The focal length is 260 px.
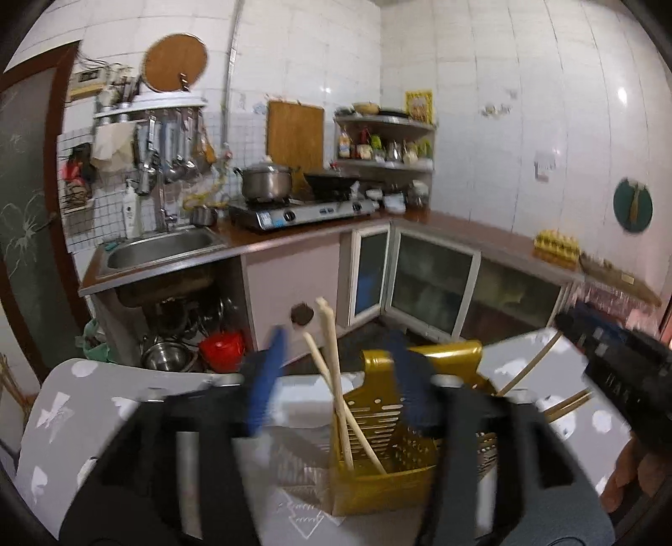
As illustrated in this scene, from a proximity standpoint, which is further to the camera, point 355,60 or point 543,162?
point 355,60

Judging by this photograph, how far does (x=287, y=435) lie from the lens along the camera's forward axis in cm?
26.0

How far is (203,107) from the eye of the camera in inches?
39.38

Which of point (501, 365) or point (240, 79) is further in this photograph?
point (240, 79)

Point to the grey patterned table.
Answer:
[76, 420]

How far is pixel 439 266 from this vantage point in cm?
135.3

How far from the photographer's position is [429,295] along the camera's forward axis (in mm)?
1454

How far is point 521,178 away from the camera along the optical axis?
1.30 m

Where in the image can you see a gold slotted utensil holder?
(387,454)

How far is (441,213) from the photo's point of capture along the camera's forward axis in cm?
176.2

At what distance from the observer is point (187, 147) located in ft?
3.41

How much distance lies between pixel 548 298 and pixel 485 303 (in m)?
0.35

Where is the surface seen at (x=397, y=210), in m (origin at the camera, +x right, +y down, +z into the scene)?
(0.399, -0.373, 1.630)

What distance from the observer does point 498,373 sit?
13.73 inches

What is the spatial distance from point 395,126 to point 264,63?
40.17 inches

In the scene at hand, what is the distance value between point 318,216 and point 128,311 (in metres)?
1.11

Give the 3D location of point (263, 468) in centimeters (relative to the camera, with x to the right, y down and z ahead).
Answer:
(-8.0, 22.1, 21.6)

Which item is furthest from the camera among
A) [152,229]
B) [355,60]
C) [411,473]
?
[355,60]

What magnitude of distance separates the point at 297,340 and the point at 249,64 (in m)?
1.59
